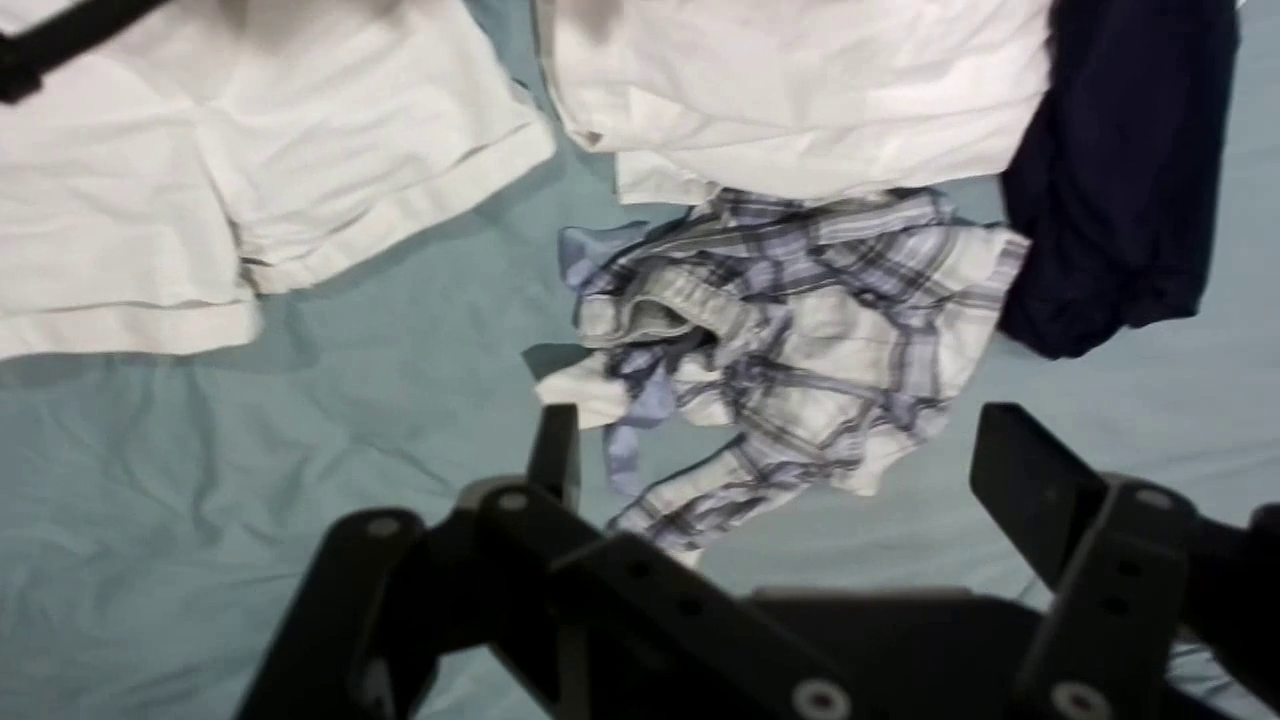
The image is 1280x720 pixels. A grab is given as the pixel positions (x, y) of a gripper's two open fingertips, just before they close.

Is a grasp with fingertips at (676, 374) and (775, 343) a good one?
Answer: No

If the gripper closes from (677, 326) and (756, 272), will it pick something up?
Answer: Yes

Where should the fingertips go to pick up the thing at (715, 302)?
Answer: [[676, 330], [762, 274]]

